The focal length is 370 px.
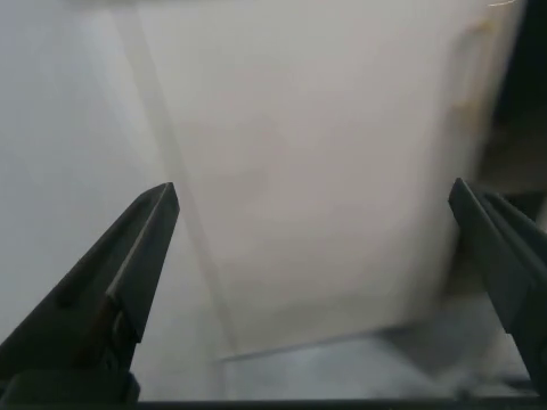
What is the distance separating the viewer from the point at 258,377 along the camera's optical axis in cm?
81.1

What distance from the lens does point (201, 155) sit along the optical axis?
15.65 inches

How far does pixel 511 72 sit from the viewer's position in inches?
15.94

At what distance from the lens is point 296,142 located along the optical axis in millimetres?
414

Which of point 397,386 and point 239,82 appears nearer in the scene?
point 239,82

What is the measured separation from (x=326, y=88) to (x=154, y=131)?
174mm

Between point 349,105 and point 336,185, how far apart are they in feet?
0.374

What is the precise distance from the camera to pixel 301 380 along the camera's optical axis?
0.799 metres

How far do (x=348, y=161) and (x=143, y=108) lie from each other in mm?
236

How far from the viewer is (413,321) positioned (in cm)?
77.5

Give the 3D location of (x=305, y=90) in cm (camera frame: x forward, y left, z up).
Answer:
(37.1, -3.2, 11.4)

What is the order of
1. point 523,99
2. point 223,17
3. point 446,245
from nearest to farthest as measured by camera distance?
1. point 223,17
2. point 523,99
3. point 446,245

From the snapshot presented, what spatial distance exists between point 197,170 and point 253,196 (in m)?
0.081

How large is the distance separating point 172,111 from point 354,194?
0.258m

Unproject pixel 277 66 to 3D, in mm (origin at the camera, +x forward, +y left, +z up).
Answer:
(348, -4, 128)

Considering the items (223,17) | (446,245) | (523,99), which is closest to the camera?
(223,17)

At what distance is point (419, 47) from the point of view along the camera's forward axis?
36.5cm

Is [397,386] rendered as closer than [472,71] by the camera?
No

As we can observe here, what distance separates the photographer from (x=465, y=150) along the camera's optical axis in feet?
1.588

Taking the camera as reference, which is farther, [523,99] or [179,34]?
[523,99]

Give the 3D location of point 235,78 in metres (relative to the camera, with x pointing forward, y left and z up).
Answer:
(0.347, 0.035, 0.117)

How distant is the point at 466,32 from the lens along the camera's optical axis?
0.363 metres

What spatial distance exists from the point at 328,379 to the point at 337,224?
1.434ft
